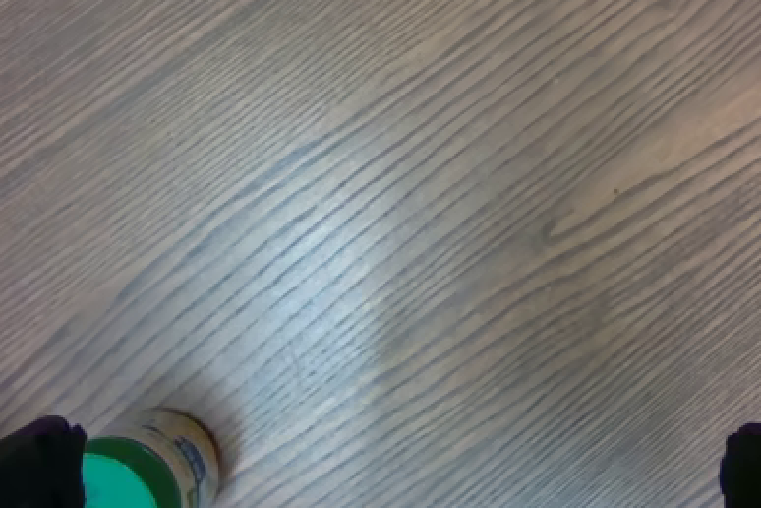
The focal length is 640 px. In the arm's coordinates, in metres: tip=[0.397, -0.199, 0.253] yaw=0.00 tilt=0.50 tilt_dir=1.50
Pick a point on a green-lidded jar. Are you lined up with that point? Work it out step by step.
Green-lidded jar: pixel (152, 461)
Spot straight below the gripper: (403, 316)
Error right in the picture ≈ -0.109 m
Error up in the picture ≈ -0.058 m
Picture right, in the arm's axes = (cos(yaw), sin(yaw)) = (cos(0.00), sin(0.00)) = (1.000, 0.000)
Picture up, in the arm's axes = (-sin(yaw), cos(yaw)) = (0.000, 1.000)
Move = error right * picture right + error up * picture up = -0.109 * (1.000, 0.000) + (-0.058) * (0.000, 1.000) = (-0.109, -0.058) m
Goal = tip + move = (0.397, -0.199) + (-0.109, -0.058) = (0.288, -0.257) m
Distance to move = sqrt((-0.109)^2 + (-0.058)^2) = 0.123 m
Lined up (within 0.02 m)? 0.123 >= 0.02, so no
